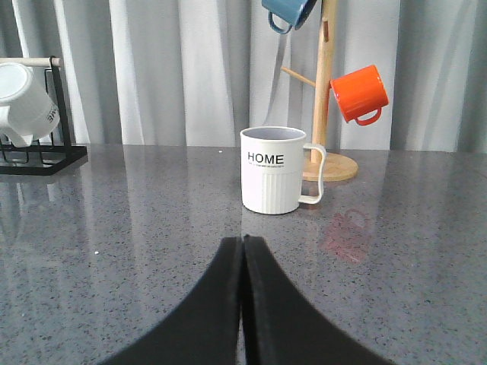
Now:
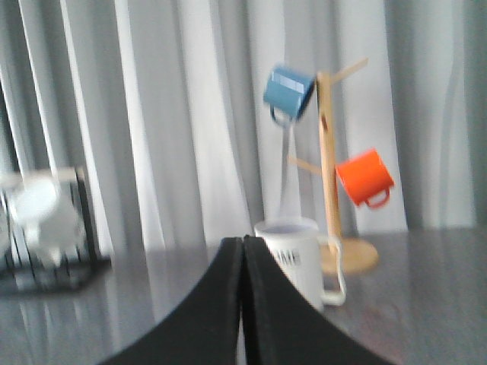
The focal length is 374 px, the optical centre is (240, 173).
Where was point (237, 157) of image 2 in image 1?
[227, 61]
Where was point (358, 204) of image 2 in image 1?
[347, 119]
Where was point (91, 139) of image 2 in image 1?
[67, 25]
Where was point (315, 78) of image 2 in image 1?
out of view
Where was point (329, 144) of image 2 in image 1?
[328, 52]
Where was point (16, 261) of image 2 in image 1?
out of view
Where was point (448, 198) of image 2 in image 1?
[437, 124]
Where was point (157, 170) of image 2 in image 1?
[140, 68]
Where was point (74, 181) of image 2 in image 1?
[48, 69]
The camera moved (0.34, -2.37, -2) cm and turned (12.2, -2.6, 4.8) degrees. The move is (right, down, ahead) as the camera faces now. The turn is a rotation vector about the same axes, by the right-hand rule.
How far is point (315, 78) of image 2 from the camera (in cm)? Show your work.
In image 1: out of view, so can't triangulate
Estimated depth: about 60.2 cm
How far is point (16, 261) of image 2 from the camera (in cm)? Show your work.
In image 1: out of view, so can't triangulate
Estimated depth: about 72.9 cm
